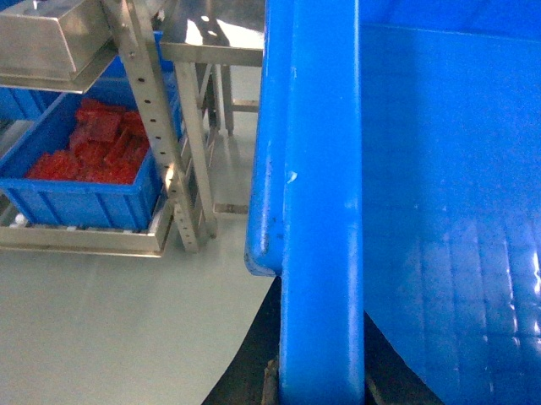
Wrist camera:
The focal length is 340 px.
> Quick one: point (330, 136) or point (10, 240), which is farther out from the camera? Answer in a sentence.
That's point (10, 240).
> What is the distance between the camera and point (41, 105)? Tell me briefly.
Maybe 1189 mm.
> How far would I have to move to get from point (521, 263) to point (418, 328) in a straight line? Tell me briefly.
approx 91 mm
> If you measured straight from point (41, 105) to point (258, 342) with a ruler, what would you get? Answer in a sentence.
It comes to 1444 mm.
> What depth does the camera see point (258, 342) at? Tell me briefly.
Looks like 72 mm.
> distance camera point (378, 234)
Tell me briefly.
Maybe 241 mm.
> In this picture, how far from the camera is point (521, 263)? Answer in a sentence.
It's 238 mm away.
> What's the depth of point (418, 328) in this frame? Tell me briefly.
Depth: 221 mm.
